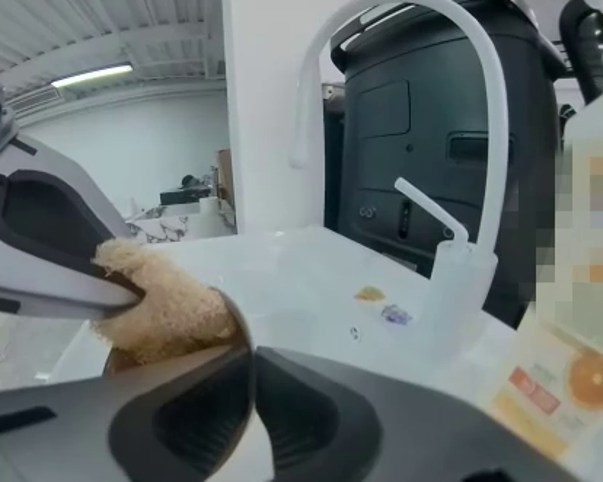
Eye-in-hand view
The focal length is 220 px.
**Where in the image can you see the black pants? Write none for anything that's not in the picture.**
none

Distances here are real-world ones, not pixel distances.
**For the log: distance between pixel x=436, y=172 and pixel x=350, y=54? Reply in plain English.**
Around 40.8 cm, point to point.

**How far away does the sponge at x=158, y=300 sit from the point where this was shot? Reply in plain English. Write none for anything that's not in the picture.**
Its depth is about 9.7 cm.

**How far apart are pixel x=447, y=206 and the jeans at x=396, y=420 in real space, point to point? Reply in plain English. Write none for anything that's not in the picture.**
none

